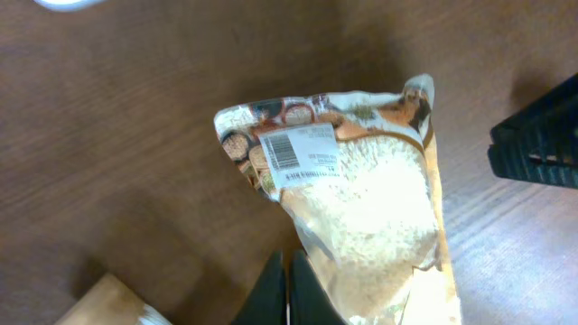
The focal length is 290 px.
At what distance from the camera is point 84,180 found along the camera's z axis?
0.17 m

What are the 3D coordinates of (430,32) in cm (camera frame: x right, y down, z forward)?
(11.9, -11.0, 24.7)

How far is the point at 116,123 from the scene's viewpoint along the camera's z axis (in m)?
0.18

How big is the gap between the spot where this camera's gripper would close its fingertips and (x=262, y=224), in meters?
0.10

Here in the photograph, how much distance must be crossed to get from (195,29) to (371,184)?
0.15 metres

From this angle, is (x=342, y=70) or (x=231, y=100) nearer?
(x=231, y=100)

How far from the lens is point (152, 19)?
190 mm

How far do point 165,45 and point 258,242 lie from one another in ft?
0.47

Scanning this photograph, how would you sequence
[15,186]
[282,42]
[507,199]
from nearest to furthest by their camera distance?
[15,186]
[282,42]
[507,199]

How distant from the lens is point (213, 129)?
0.19m

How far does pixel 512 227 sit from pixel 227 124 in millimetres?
257

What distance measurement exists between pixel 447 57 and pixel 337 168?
16.1 cm

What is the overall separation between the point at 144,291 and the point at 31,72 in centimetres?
14.6

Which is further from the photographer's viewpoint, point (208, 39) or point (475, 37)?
point (475, 37)

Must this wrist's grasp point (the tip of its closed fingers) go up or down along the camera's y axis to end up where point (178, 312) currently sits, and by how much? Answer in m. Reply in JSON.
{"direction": "down", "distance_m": 0.059}

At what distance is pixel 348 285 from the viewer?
0.17m

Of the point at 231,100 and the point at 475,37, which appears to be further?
the point at 475,37

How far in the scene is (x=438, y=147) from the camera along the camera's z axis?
0.24 meters

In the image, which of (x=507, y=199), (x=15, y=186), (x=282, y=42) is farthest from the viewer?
(x=507, y=199)

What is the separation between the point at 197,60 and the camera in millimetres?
195

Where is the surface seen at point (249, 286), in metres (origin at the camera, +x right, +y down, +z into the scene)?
(-0.027, 0.082, 0.193)

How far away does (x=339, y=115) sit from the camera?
0.588 feet

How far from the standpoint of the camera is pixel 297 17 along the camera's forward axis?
8.51 inches

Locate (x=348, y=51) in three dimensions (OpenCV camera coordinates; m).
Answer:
(0.045, -0.085, 0.225)

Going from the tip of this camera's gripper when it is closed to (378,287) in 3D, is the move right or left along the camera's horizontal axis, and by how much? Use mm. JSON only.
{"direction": "right", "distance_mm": 55}

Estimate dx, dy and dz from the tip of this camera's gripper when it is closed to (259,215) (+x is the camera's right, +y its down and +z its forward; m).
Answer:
(-0.020, 0.002, 0.103)

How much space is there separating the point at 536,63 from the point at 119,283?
0.39 metres
